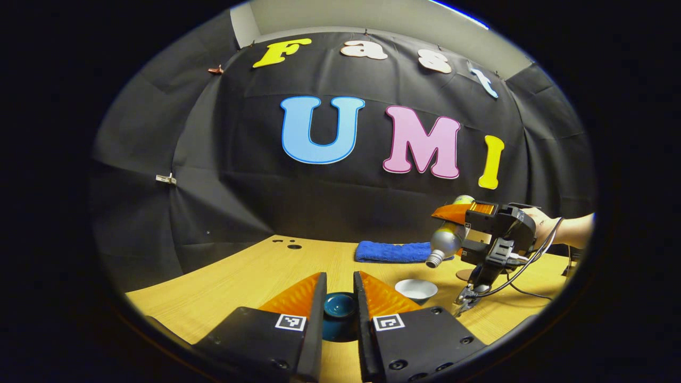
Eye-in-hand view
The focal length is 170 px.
<question>How far does the spot at (x=333, y=81) lie from the point of view of this shot? Answer in inches.</question>
<answer>22.9 inches</answer>
<question>How far does the spot at (x=376, y=135) lie from the point of view of this shot? Answer in inches.</question>
<answer>24.0 inches</answer>
<question>How far does the spot at (x=226, y=133) lie from the point of view of this shot? Answer in inches.</question>
<answer>22.9 inches</answer>
